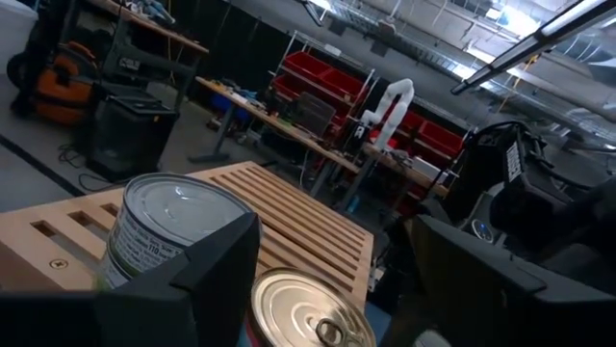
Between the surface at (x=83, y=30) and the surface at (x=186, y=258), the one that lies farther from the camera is the surface at (x=83, y=30).
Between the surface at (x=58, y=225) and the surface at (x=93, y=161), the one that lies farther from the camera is the surface at (x=93, y=161).
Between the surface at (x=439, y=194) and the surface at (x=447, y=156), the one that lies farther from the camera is the surface at (x=447, y=156).
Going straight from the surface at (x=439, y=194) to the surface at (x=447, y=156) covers 1.5 m.
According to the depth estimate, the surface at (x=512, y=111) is 4.3 m from the camera.
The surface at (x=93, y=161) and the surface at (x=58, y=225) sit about 2.3 m from each other.
